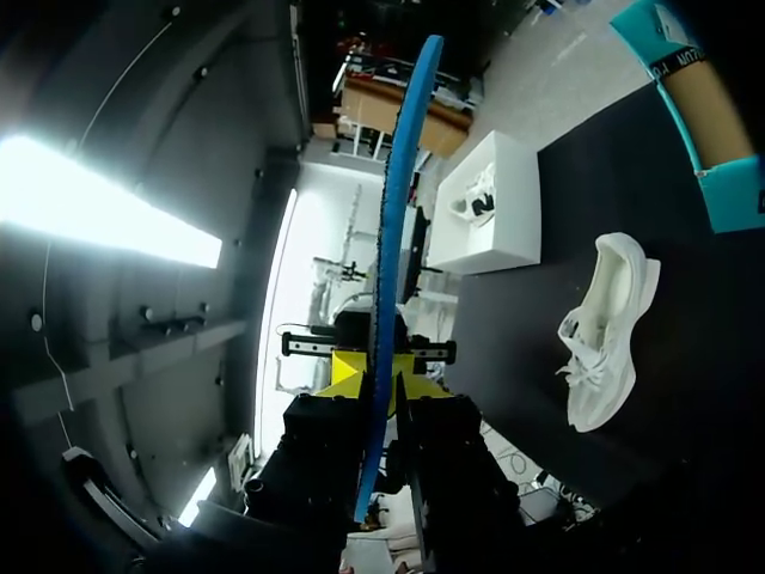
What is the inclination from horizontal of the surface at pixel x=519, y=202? 88 degrees
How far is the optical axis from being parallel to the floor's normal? 80 degrees
